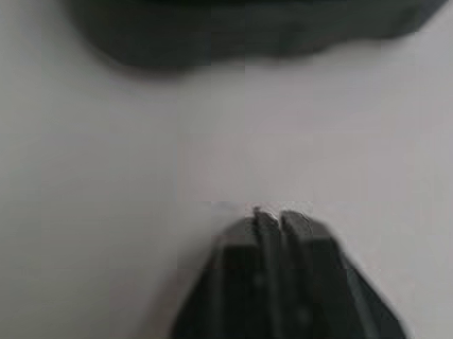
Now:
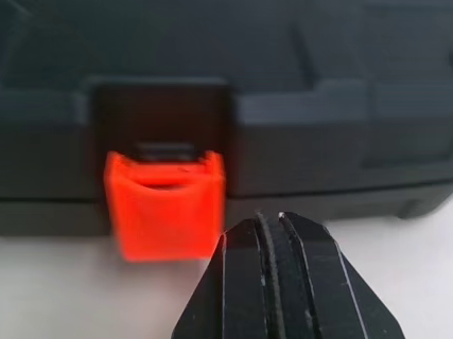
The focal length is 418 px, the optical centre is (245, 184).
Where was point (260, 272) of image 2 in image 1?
on the gripper
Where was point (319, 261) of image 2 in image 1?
on the gripper
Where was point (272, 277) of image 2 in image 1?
on the gripper
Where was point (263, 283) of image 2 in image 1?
on the gripper
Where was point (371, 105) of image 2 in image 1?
out of view
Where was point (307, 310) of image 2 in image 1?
on the gripper
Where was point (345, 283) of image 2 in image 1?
on the gripper
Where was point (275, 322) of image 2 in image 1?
on the gripper
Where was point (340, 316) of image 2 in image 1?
on the gripper
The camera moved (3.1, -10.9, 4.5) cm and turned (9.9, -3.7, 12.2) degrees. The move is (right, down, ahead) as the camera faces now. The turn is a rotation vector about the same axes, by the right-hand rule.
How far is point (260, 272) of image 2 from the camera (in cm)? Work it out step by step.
Match in image 1: it moves with the camera, so can't triangulate
Depth by eye ≈ 6.7 cm
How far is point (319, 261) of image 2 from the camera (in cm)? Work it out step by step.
Match in image 1: it moves with the camera, so can't triangulate
Depth by eye ≈ 6.8 cm
